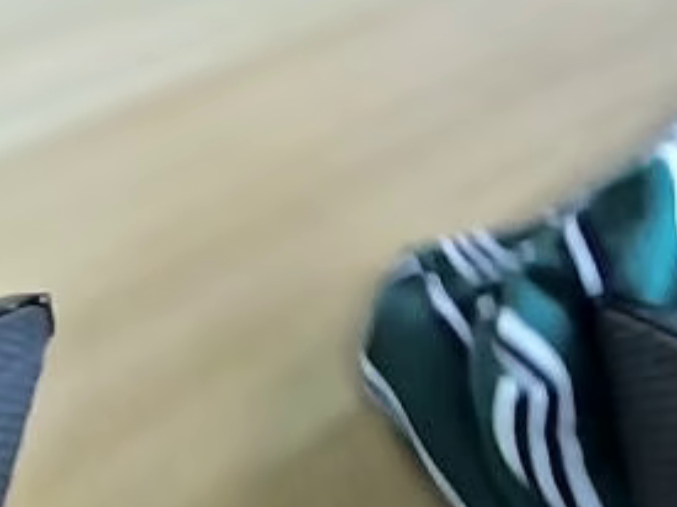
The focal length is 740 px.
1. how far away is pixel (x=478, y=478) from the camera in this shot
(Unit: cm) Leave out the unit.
9.6
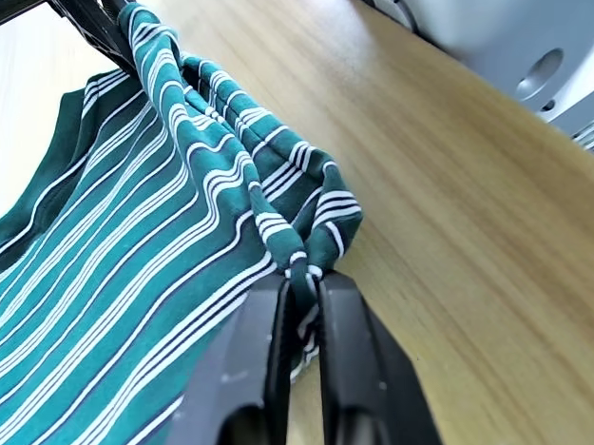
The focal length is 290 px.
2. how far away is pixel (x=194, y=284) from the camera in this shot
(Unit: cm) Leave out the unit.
11.0
